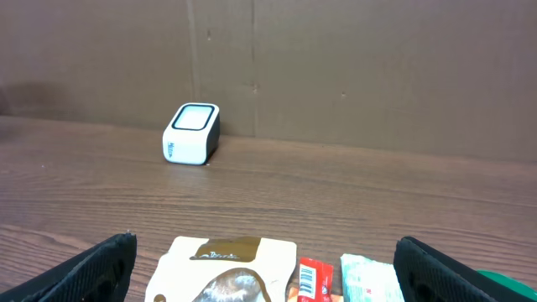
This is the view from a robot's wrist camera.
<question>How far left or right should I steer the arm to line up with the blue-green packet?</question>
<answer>The horizontal offset in the image from the tool tip to the blue-green packet is 4.1 in to the right.</answer>
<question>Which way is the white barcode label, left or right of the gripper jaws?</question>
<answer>To center on the white barcode label, the arm must translate right.</answer>
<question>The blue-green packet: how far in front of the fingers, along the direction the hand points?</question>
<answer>To be level with the blue-green packet, the gripper must still advance 4.8 in.</answer>
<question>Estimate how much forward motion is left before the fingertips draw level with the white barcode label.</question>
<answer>The white barcode label lies ahead of the gripper tips, along the gripper axis, by 4.5 in.</answer>
